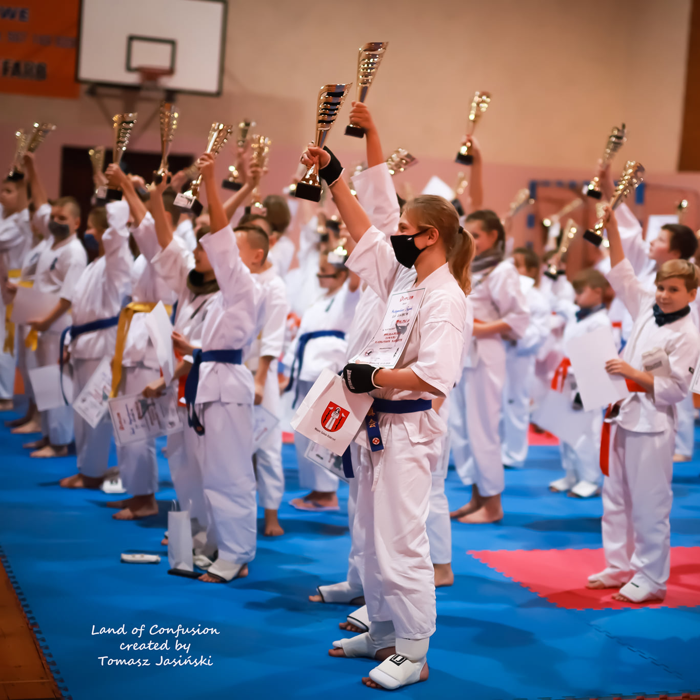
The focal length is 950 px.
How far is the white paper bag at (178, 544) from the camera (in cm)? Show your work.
Edge pixels: (179, 510), (182, 569)
True span ≈ 26.0 cm
Span in the image = √((182 − 179)² + (569 − 510)²) = 59 px
Depth = focal length × true span / span in the image = 950 × 26.0 / 59 = 418.6 cm
